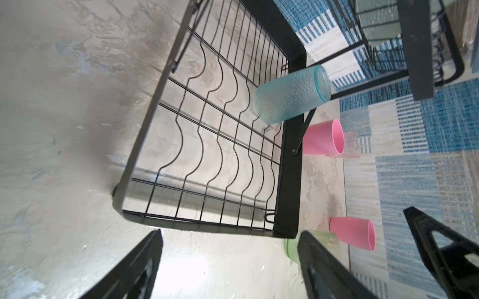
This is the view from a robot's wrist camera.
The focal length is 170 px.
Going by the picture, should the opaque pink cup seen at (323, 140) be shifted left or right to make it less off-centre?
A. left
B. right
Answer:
A
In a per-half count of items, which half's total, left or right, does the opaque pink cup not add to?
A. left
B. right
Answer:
A
